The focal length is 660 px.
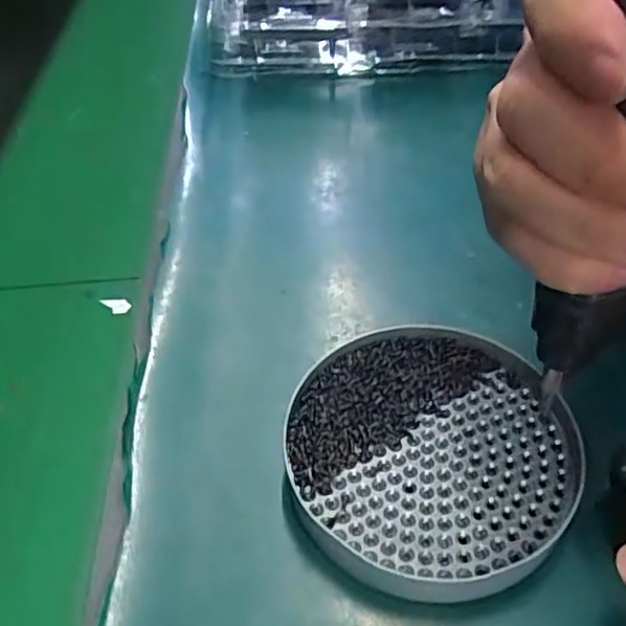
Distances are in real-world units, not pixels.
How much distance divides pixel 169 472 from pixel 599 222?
0.185 metres

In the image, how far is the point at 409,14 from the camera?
0.458 meters

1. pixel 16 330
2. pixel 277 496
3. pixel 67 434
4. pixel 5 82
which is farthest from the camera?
pixel 5 82

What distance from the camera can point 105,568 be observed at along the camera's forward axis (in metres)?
0.244

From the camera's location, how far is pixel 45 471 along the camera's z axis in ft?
0.946

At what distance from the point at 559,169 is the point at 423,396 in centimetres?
12.5

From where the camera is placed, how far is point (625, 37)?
0.521 feet

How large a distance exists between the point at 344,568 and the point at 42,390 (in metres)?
0.172

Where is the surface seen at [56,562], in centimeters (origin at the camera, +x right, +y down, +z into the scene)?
(-9.9, 9.7, 25.4)

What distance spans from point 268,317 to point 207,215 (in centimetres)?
8.6

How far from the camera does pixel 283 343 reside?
1.050ft

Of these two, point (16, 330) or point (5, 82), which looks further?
point (5, 82)

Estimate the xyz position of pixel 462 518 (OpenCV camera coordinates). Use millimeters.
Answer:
(56, 77, 244)

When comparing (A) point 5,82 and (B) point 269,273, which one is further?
(A) point 5,82

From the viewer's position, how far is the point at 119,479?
266mm

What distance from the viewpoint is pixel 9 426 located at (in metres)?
0.306

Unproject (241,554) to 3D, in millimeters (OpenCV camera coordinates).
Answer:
(-27, 91, 248)

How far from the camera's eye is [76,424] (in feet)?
1.007

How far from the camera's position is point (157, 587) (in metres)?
0.237

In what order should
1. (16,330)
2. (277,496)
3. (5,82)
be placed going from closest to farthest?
(277,496)
(16,330)
(5,82)

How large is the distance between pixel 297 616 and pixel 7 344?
20.8cm

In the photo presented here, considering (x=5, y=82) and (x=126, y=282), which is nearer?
(x=126, y=282)

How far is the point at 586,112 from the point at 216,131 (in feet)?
1.069
